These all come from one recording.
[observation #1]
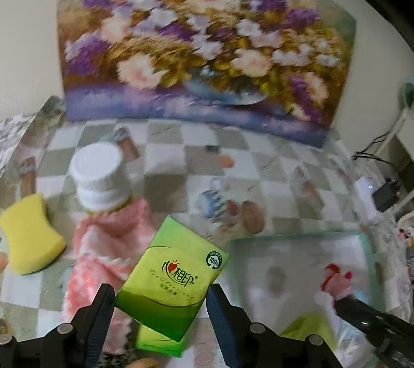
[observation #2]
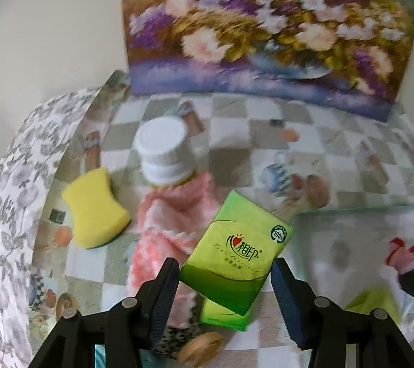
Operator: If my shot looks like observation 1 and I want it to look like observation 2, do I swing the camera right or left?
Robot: left
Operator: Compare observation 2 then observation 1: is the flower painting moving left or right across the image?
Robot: left
